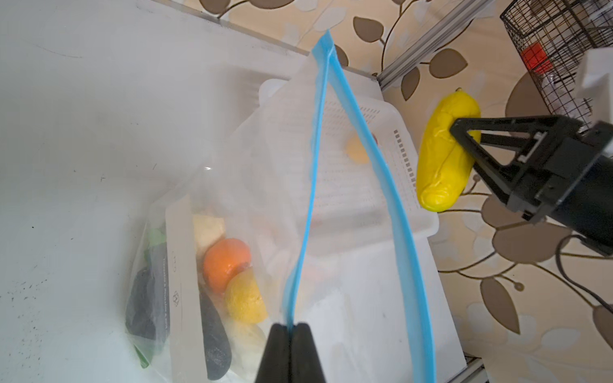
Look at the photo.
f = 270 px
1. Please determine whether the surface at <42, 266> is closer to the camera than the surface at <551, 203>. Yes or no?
No
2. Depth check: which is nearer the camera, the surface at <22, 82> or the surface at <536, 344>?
The surface at <22, 82>
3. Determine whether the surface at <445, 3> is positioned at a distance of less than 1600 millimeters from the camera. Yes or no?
Yes
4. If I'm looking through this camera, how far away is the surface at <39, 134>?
Approx. 298 millimeters
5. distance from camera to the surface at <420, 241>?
Approx. 671 millimeters
